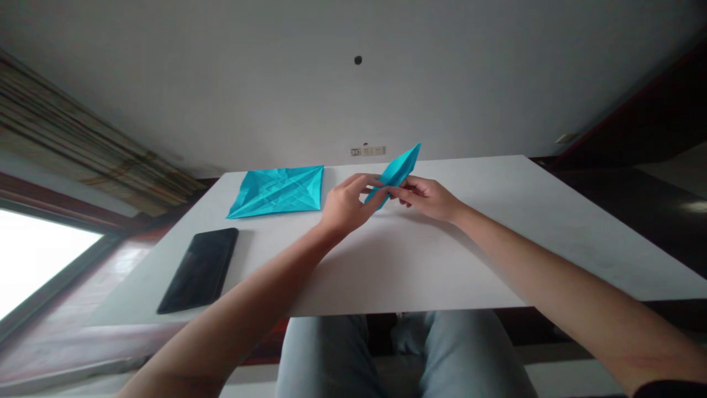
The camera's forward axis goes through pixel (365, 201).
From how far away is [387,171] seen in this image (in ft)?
0.934

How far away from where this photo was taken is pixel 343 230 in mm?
254

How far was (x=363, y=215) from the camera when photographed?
0.874 ft

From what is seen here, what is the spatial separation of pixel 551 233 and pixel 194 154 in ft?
6.294

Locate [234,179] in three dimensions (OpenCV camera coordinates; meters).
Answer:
(-0.369, -0.084, 0.483)

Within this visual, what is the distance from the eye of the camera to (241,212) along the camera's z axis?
0.380 m

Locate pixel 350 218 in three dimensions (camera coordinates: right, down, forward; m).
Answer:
(-0.021, 0.033, 0.254)

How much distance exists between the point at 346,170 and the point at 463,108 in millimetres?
1306

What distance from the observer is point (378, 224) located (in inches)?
13.16

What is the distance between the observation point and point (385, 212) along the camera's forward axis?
0.365m

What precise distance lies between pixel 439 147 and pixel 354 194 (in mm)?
1295

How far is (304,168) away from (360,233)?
0.321 meters

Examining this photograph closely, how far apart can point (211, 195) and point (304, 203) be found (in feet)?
0.856

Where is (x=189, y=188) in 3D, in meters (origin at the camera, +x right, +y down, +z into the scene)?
(-1.511, -0.147, 1.475)

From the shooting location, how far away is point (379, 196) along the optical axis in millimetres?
276

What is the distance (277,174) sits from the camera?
47.8 cm

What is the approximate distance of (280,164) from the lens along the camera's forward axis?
1.345m
